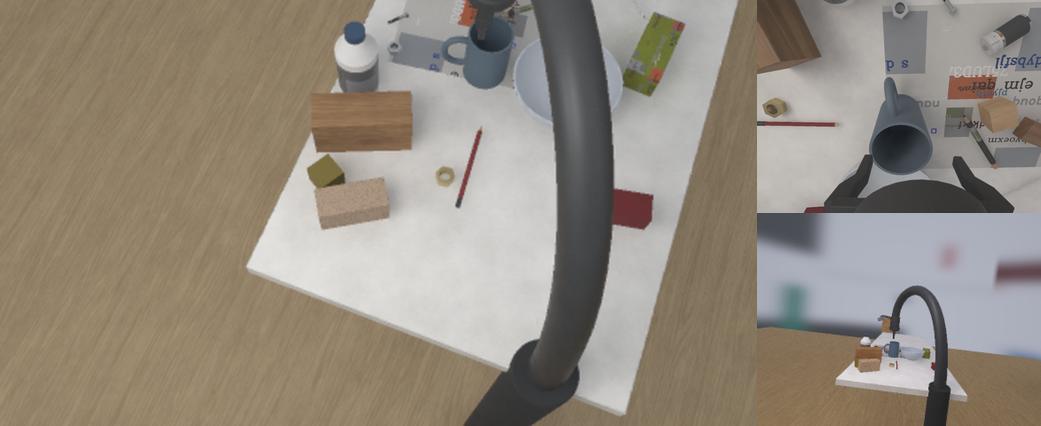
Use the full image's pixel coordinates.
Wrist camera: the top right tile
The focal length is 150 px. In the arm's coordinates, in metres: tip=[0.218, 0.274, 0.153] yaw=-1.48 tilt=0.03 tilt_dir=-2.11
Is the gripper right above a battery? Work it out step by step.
Battery: pixel (1006, 34)
Going straight down, the gripper lands at: (906, 108)
Gap right in the picture ≈ 0.117 m
Gap up in the picture ≈ 0.106 m
Picture right, in the arm's axes = (cos(yaw), sin(yaw)) = (cos(-1.48), sin(-1.48)) = (0.091, -0.996)
Picture up, in the arm's axes = (-sin(yaw), cos(yaw)) = (0.996, 0.091)
Move = gap right × picture right + gap up × picture up = 0.117 × (0.091, -0.996) + 0.106 × (0.996, 0.091) = (0.116, -0.107) m
Goal = tip + move = (0.218, 0.274) + (0.116, -0.107) = (0.334, 0.167) m
Length of the move = √(0.116² + (-0.107)²) = 0.158 m
Lined up (within 0.02 m)? 0.158 ≥ 0.02, so no
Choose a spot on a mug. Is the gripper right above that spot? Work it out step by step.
Mug: pixel (900, 140)
Going straight down, the gripper lands at: (906, 108)
Gap right in the picture ≈ -0.010 m
Gap up in the picture ≈ -0.041 m
Picture right, in the arm's axes = (cos(yaw), sin(yaw)) = (cos(-1.48), sin(-1.48)) = (0.091, -0.996)
Picture up, in the arm's axes = (-sin(yaw), cos(yaw)) = (0.996, 0.091)
Move = gap right × picture right + gap up × picture up = -0.010 × (0.091, -0.996) + (-0.041) × (0.996, 0.091) = (-0.042, 0.006) m
Goal = tip + move = (0.218, 0.274) + (-0.042, 0.006) = (0.176, 0.280) m
Length of the move = √((-0.042)² + 0.006²) = 0.042 m
Lined up (within 0.02 m)? 0.042 ≥ 0.02, so no
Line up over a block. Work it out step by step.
Block: pixel (998, 114)
Going straight down, the gripper lands at: (906, 108)
Gap right in the picture ≈ 0.126 m
Gap up in the picture ≈ 0.005 m (measured in the arm's xy plane; from this camera angle, the point appears below the landing spot)
Picture right, in the arm's axes = (cos(yaw), sin(yaw)) = (cos(-1.48), sin(-1.48)) = (0.091, -0.996)
Picture up, in the arm's axes = (-sin(yaw), cos(yaw)) = (0.996, 0.091)
Move = gap right × picture right + gap up × picture up = 0.126 × (0.091, -0.996) + 0.005 × (0.996, 0.091) = (0.016, -0.125) m
Goal = tip + move = (0.218, 0.274) + (0.016, -0.125) = (0.234, 0.149) m
Length of the move = √(0.016² + (-0.125)²) = 0.126 m
Lined up before the move (within 0.02 m)? 0.126 ≥ 0.02, so no
